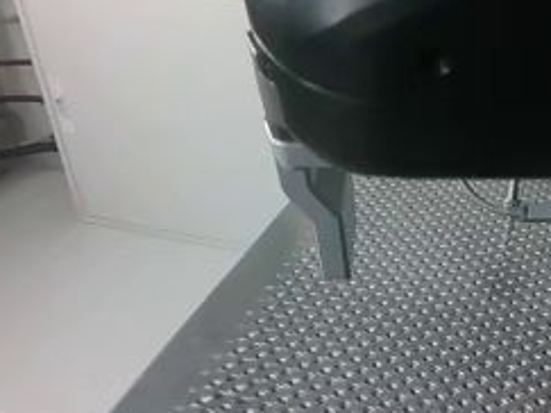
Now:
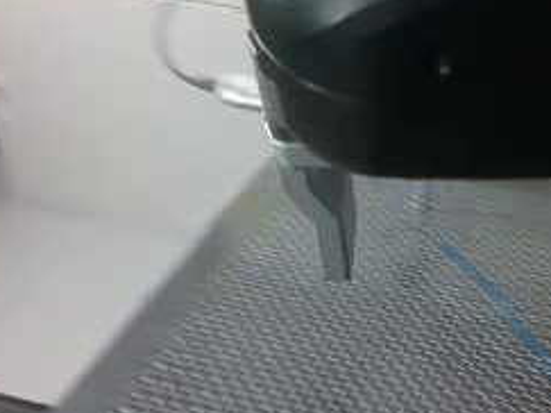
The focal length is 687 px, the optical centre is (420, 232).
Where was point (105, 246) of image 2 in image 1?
[169, 261]
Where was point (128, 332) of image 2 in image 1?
[169, 356]
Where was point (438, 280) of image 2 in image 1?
[541, 287]
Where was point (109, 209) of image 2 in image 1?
[173, 223]
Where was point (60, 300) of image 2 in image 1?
[123, 318]
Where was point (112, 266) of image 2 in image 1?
[176, 282]
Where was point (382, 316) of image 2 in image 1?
[474, 333]
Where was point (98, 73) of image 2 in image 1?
[158, 80]
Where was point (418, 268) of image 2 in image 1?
[514, 274]
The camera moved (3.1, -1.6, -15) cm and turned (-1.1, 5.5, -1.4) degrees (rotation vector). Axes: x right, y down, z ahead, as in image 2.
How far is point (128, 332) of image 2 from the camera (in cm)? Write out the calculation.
Same point in image 1: (169, 356)
Lens distortion: small
Corrected for the turn = (169, 356) rotated by (1.1, -5.5, 1.4) degrees = (89, 340)
Parallax in x = 89 - 128 = -39 px
Pixels from centre = 89 - 420 = -331 px
Depth = (focal length * move right - pixels from centre * move ahead) / parallax = (687 * 3.1 - (-331) * (-15)) / (-39) = (2129.7 - 4965) / (-39) = -2835.3 / (-39) = 72.7 cm
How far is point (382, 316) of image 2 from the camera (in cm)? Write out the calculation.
Same point in image 1: (474, 333)
Lens distortion: small
Corrected for the turn = (474, 333) rotated by (1.1, -5.5, 1.4) degrees = (406, 320)
Parallax in x = 406 - 382 = 24 px
Pixels from centre = 406 - 420 = -14 px
Depth = (focal length * move right - pixels from centre * move ahead) / parallax = (687 * 3.1 - (-14) * (-15)) / 24 = (2129.7 - 210) / 24 = 1919.7 / 24 = 80.0 cm
